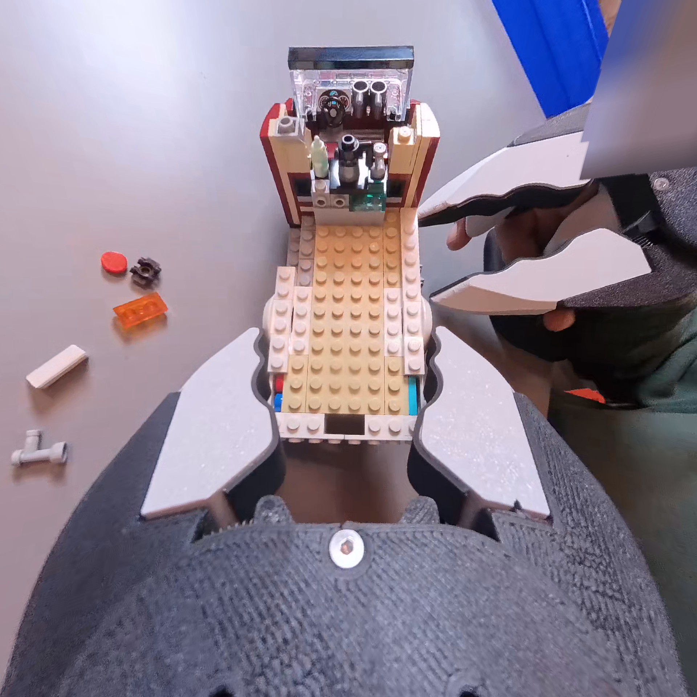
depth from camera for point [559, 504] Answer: 6.0 cm, roughly.
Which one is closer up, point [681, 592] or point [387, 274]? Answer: The closer one is point [387, 274].
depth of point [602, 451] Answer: About 26.5 cm.
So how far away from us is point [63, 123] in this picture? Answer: I'd estimate 11.1 cm.
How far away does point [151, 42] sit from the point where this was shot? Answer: 13.3 cm or so.
